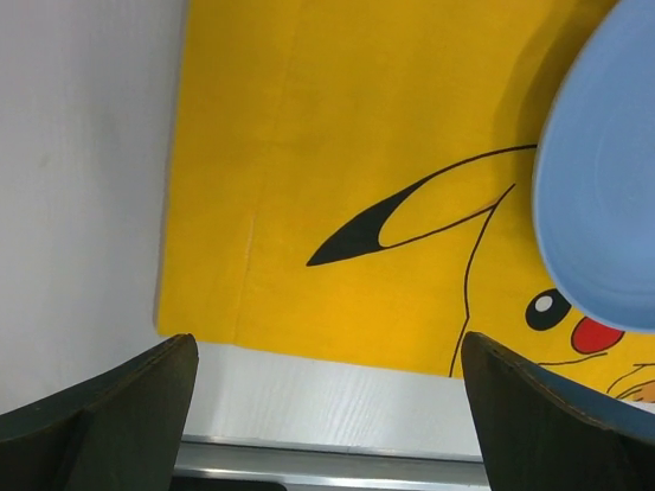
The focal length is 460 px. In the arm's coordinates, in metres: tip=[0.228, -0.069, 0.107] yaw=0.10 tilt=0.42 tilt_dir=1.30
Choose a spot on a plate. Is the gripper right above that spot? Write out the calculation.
Plate: pixel (639, 166)
Where the gripper would land: (298, 237)
Error right in the picture ≈ 0.175 m
Error up in the picture ≈ 0.030 m
Picture right, in the arm's axes = (cos(yaw), sin(yaw)) = (cos(0.10), sin(0.10)) = (0.995, 0.100)
Picture up, in the arm's axes = (-sin(yaw), cos(yaw)) = (-0.100, 0.995)
Move = error right · picture right + error up · picture up = 0.175 · (0.995, 0.100) + 0.030 · (-0.100, 0.995) = (0.171, 0.047) m
Goal = tip + move = (0.228, -0.069) + (0.171, 0.047) = (0.399, -0.022) m
Distance to move = √(0.171² + 0.047²) = 0.177 m
Lined up (within 0.02 m)? 0.177 ≥ 0.02, so no
